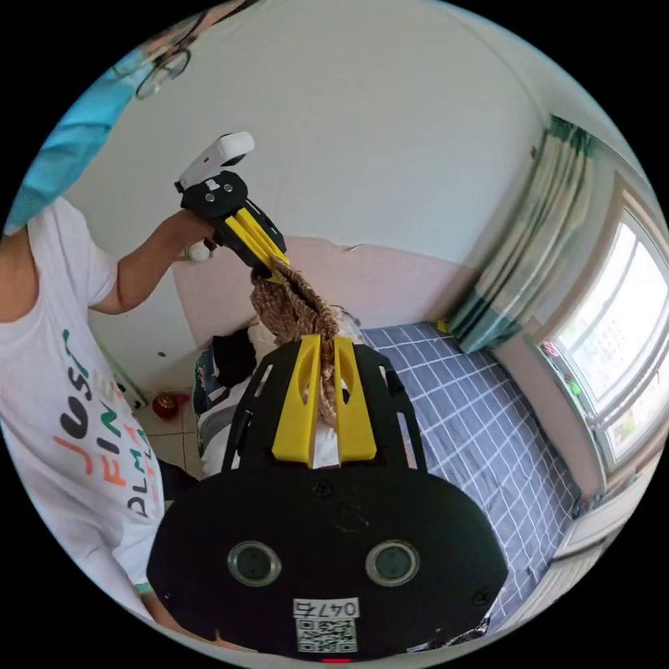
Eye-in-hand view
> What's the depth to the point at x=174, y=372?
105.3cm
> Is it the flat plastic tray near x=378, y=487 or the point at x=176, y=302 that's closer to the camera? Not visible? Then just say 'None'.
None
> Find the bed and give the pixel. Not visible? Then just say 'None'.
x=473, y=433
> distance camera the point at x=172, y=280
66.4cm
